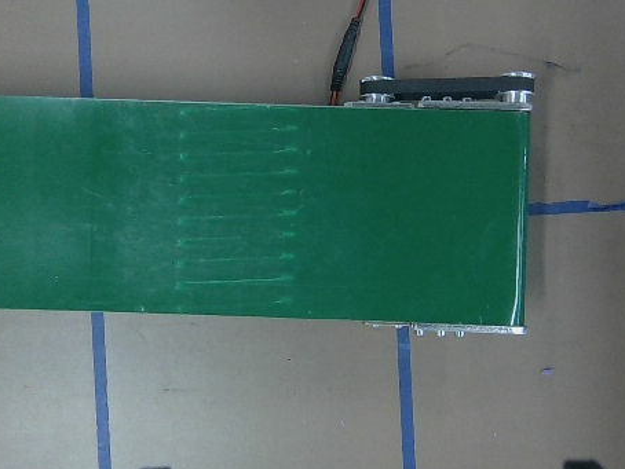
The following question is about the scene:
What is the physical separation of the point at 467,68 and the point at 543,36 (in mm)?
66

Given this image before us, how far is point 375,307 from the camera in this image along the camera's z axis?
1.464ft

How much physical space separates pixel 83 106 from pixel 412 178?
0.24 m

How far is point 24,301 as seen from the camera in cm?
45.0

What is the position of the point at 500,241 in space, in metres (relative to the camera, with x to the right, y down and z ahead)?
(0.132, 0.005, 0.446)

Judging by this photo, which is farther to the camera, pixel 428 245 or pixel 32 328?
pixel 32 328

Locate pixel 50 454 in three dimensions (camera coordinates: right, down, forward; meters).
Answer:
(-0.213, 0.179, 0.517)

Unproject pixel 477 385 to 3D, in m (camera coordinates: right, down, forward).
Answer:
(0.133, 0.122, 0.512)

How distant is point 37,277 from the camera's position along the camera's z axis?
0.45 m

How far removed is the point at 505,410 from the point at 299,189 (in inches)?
9.80

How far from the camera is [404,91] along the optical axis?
462 mm

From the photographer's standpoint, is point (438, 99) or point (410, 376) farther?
point (410, 376)

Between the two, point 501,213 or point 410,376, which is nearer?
point 501,213

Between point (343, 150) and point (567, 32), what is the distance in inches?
8.73

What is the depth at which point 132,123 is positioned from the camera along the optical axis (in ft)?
1.48

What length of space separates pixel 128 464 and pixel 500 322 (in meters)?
0.32

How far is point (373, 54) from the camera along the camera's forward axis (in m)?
0.51

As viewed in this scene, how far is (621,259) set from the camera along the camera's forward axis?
51.1 cm

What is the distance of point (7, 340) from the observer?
51.7cm

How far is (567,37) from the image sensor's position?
51.2 cm

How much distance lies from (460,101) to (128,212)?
250mm
